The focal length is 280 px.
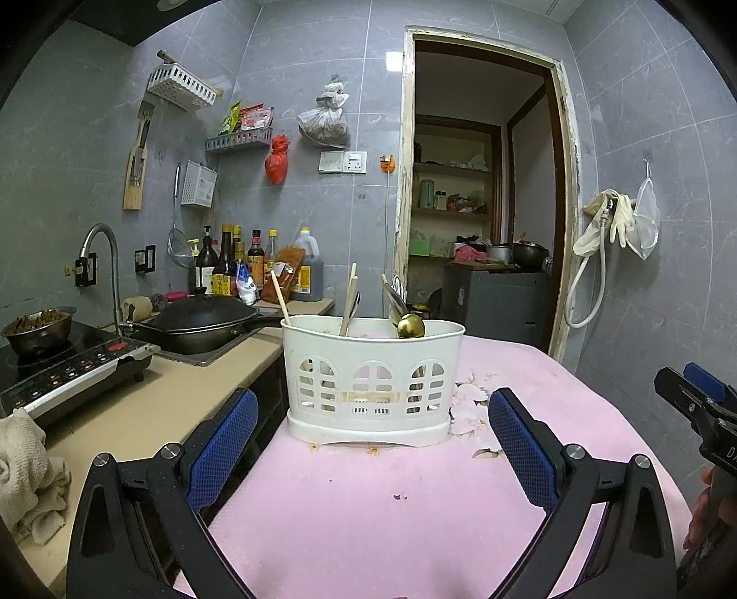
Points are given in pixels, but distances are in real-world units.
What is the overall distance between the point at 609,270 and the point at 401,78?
1105 mm

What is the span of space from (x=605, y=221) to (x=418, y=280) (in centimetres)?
164.0

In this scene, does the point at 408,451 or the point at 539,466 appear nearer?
the point at 539,466

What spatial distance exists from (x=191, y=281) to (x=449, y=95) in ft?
7.618

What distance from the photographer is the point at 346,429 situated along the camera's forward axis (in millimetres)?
274

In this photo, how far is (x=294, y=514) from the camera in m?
0.176

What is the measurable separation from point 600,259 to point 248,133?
1371 mm

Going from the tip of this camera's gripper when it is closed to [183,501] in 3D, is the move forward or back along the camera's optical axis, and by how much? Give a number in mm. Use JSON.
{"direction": "back", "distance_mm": 85}

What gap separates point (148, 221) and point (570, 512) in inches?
39.17

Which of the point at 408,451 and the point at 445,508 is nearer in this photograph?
the point at 445,508

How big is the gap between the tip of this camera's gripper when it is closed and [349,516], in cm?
13.9

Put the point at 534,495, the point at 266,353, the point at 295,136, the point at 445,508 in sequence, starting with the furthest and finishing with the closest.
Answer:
the point at 295,136 > the point at 266,353 > the point at 445,508 > the point at 534,495

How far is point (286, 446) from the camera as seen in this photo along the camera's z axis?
0.874 feet

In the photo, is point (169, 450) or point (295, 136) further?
point (295, 136)

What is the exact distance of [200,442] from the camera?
69mm

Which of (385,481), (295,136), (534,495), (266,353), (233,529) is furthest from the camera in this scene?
(295,136)

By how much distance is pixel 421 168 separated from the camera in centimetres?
209.8

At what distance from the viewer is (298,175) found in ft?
3.097

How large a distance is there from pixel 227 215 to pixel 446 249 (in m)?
1.672

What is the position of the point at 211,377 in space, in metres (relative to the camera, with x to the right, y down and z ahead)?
(-0.246, 0.103, 0.382)

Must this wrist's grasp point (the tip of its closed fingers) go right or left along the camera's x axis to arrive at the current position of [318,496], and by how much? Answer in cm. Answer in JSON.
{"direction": "left", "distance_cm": 4.3}

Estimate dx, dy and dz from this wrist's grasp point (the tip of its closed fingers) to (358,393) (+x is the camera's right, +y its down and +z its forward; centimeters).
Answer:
(-1.1, 4.5, 13.4)

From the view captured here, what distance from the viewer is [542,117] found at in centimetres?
118.5

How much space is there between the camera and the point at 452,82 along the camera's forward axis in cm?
160.5

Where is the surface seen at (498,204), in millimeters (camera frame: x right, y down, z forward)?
(1027, -849, 1979)

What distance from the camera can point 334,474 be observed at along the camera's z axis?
0.231m

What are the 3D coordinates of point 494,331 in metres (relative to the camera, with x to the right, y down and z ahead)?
(0.650, 0.108, 1.374)
